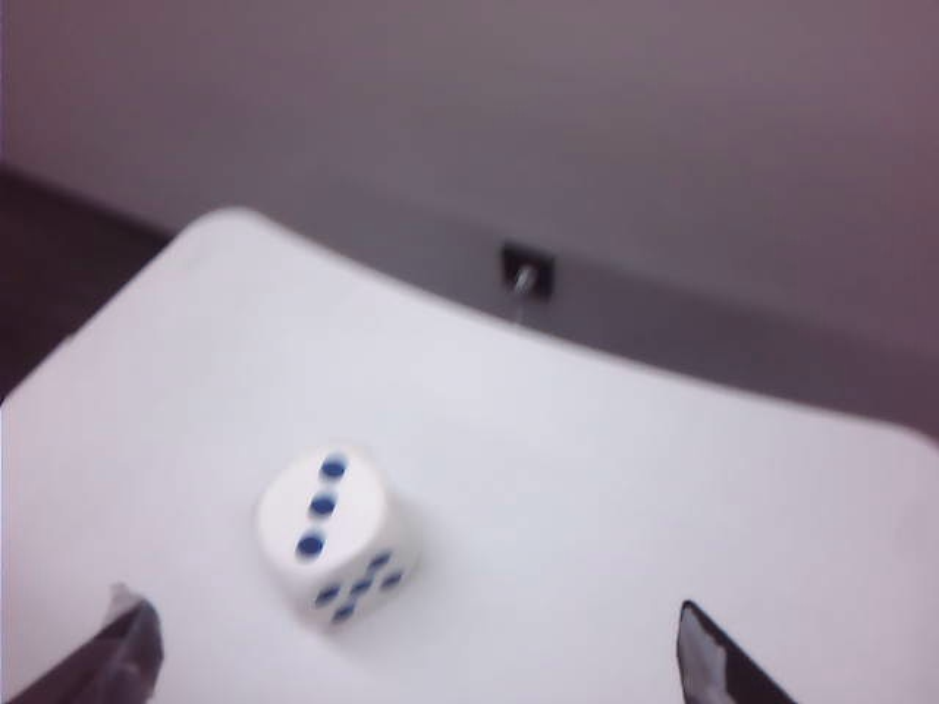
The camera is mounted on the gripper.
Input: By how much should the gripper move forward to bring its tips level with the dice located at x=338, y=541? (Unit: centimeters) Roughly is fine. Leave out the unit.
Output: 21
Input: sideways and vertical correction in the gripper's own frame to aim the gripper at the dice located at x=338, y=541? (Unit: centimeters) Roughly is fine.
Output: left 8; down 22
